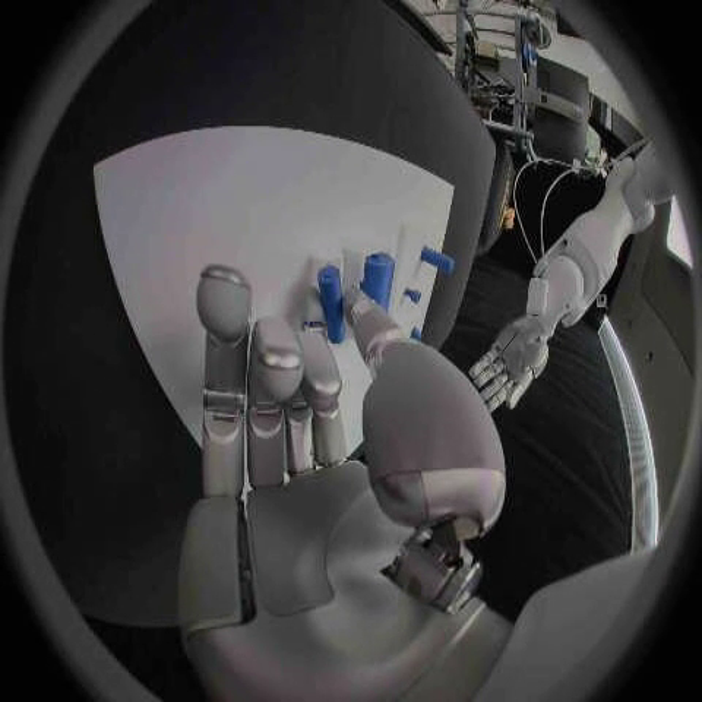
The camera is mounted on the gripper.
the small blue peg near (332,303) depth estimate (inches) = 5.6
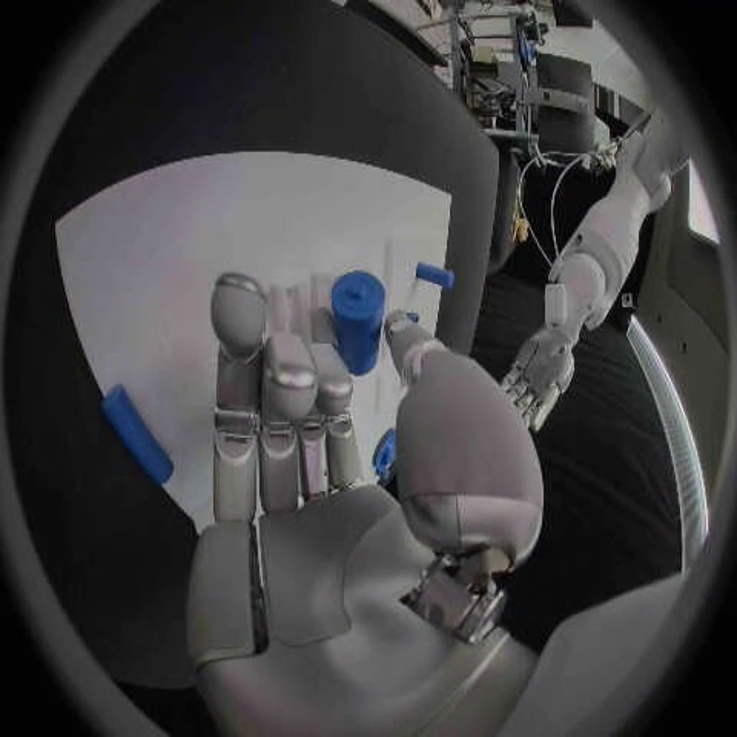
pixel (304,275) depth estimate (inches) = 5.5
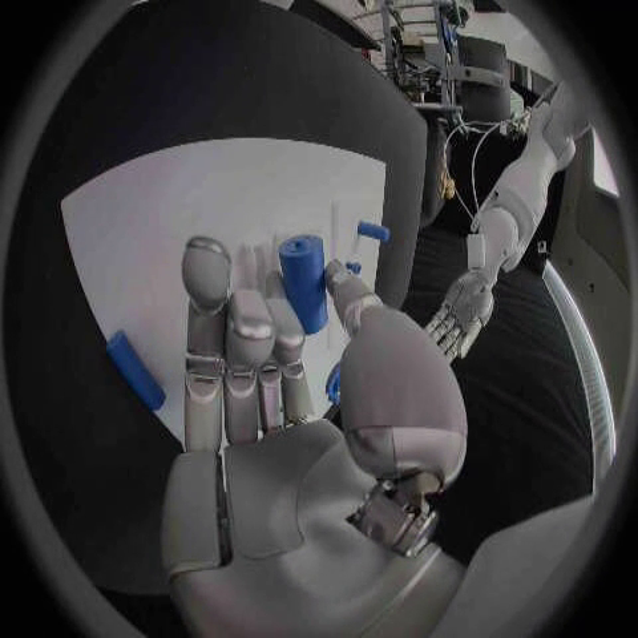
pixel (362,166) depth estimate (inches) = 8.8
